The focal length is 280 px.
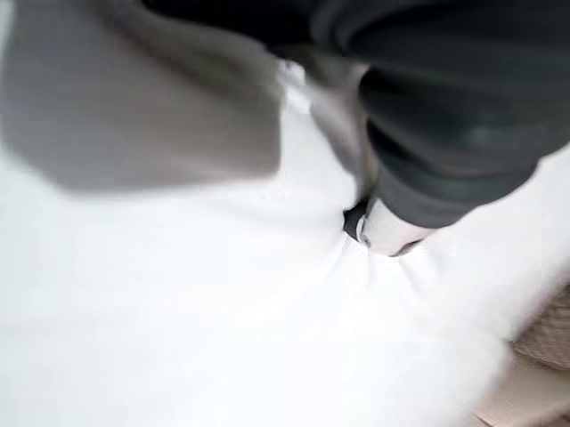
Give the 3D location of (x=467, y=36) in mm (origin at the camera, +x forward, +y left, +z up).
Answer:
(87, -55, 61)

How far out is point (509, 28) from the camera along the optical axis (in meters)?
0.077

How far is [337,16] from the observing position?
0.107m

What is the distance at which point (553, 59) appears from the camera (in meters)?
0.081

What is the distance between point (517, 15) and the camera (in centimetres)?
7.0

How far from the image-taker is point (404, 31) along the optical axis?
96 millimetres

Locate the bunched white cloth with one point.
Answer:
(223,294)

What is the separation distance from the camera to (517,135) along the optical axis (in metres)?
0.106

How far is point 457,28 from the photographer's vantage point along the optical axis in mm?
86

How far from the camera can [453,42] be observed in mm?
90
